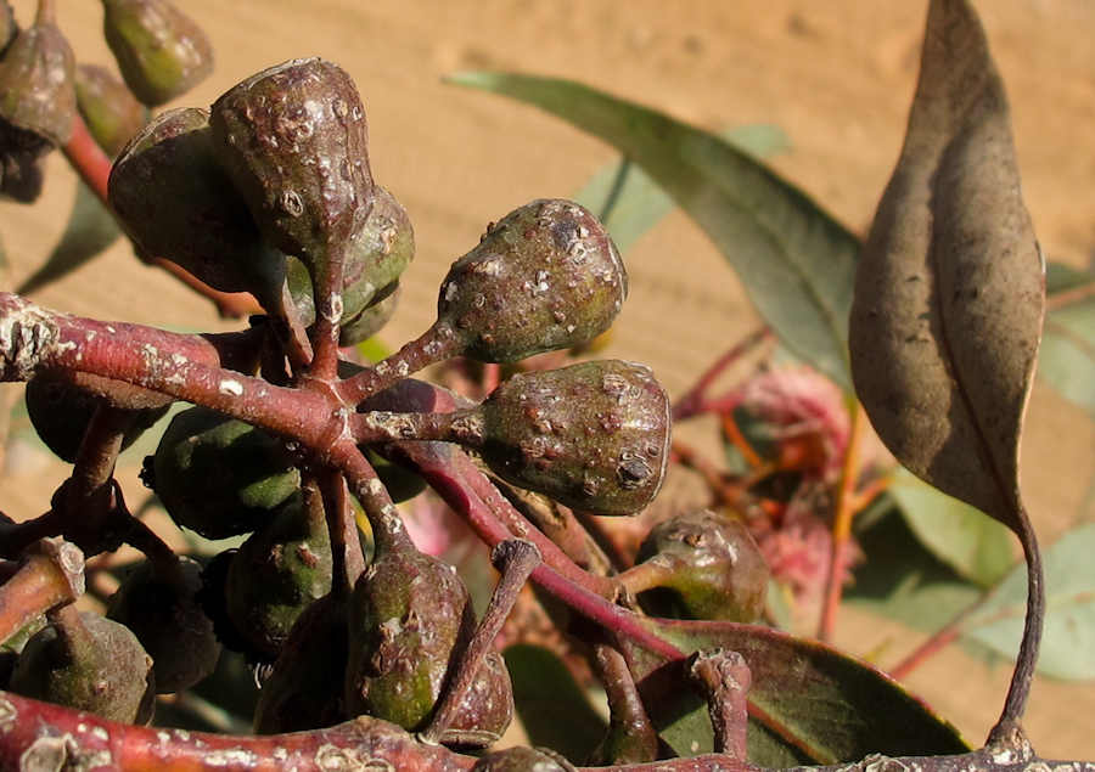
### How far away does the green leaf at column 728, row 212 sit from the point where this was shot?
Somewhere near 19.6 cm.

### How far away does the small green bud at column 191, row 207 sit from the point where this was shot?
Somewhere near 12.1 cm.

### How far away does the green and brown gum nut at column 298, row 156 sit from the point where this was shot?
Somewhere near 11.7 cm.

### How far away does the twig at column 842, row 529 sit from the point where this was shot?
Somewhere near 21.9 cm.

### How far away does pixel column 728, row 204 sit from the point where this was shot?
Somewhere near 19.6 cm.

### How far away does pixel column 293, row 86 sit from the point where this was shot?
Somewhere near 11.7 cm.

